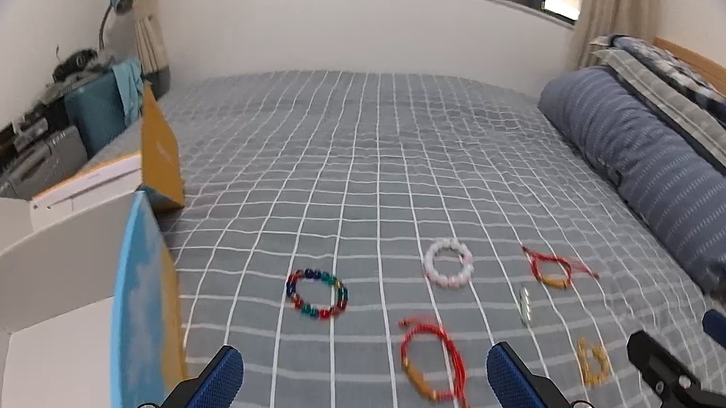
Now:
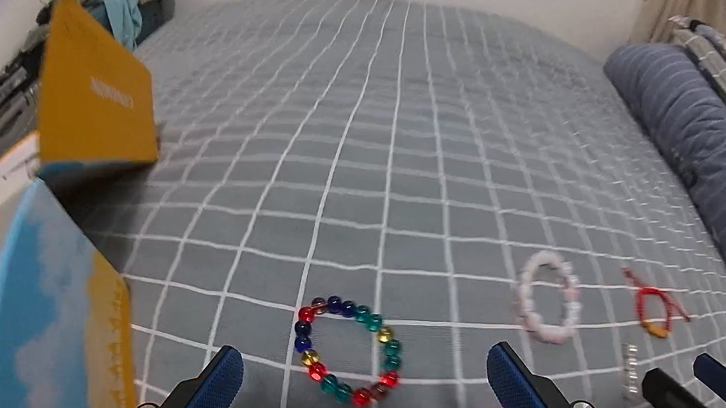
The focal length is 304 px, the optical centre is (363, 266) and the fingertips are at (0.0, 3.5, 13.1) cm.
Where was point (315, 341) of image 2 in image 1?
[298, 291]
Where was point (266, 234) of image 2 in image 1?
[268, 242]
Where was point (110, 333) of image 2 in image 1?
[170, 299]
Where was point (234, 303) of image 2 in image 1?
[250, 276]
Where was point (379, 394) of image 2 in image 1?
[334, 313]
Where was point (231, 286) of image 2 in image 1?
[248, 267]
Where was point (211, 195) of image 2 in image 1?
[229, 224]
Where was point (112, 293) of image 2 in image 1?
[171, 272]
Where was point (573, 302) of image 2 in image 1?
[467, 265]
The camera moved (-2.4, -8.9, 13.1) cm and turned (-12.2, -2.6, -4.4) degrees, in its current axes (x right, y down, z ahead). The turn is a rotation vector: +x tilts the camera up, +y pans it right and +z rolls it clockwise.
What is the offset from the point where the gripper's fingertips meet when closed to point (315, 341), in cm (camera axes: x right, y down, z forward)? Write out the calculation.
Match in image 1: (298, 291)
Lens distortion: small
Without the rotation = (298, 291) rotated by (12.2, 2.6, 4.4) degrees = (313, 222)
Shift in y = 222 − 341 = -119 px
Pixels from centre = 222 − 266 = -44 px
Depth = (focal length × move down − pixels from centre × move ahead) / shift = (304 × (-8.9) − (-44) × 13.1) / (-119) = (-2705.6 − (-576.4)) / (-119) = -2129.2 / (-119) = 17.9 cm
Right of the camera ≈ -3.0 cm
Down from the camera ≈ 4.6 cm
From the fingertips = (right, down, depth) − fingertips = (-3.0, 4.6, 17.9) − (0.0, 3.5, 13.1) = (-3.0, 1.1, 4.8) cm
Between the fingers? no
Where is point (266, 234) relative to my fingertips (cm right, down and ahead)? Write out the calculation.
Match in image 1: (268, 242)
Lens distortion: small
Without the rotation = (268, 242) rotated by (12.2, 2.6, 4.4) degrees = (284, 168)
Shift in y = 168 − 234 = -66 px
Pixels from centre = 168 − 266 = -98 px
Depth = (focal length × move down − pixels from centre × move ahead) / shift = (304 × (-8.9) − (-98) × 13.1) / (-66) = (-2705.6 − (-1283.8)) / (-66) = -1421.8 / (-66) = 21.5 cm
Right of the camera ≈ -7.1 cm
Down from the camera ≈ -2.3 cm
From the fingertips = (right, down, depth) − fingertips = (-7.1, -2.3, 21.5) − (0.0, 3.5, 13.1) = (-7.1, -5.8, 8.4) cm
Between the fingers? no
